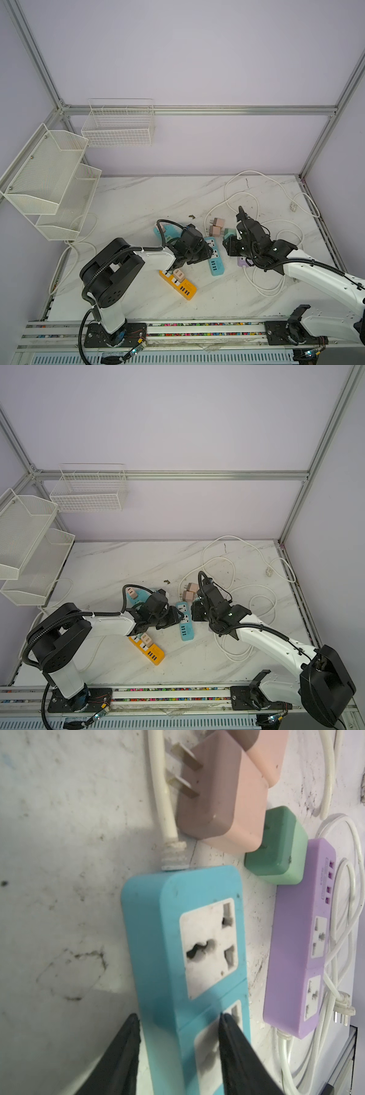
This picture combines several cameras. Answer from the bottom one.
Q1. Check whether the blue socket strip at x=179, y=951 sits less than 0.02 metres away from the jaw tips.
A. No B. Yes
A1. A

